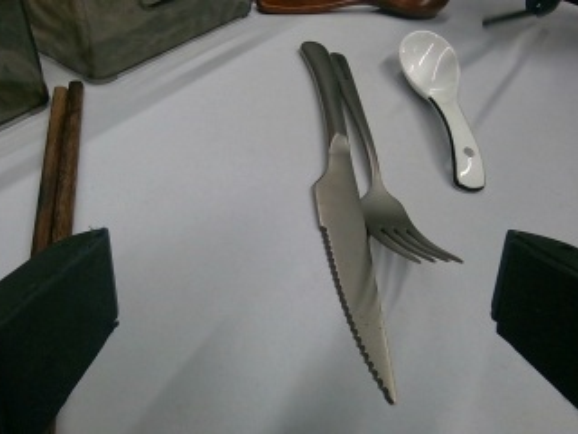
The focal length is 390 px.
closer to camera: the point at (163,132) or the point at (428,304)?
Out of the point at (163,132) and the point at (428,304), closest to the camera is the point at (428,304).
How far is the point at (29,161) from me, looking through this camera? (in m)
The depth at the point at (29,161) is 0.164 m.
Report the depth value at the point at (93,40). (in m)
In camera coordinates, the point at (93,40) has a depth of 0.189 m.
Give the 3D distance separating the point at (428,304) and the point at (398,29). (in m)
The real-world distance between the point at (428,304) and the point at (398,29) is approximately 0.257 m.
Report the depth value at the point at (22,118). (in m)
The range from the camera to the point at (22,118) is 0.179 m.
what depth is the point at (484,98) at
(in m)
Seen from the camera, the point at (484,98) lies at a depth of 0.277 m.
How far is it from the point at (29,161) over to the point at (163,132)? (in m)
The direct distance between the point at (29,161) and the point at (163,132) works out to 0.060 m.
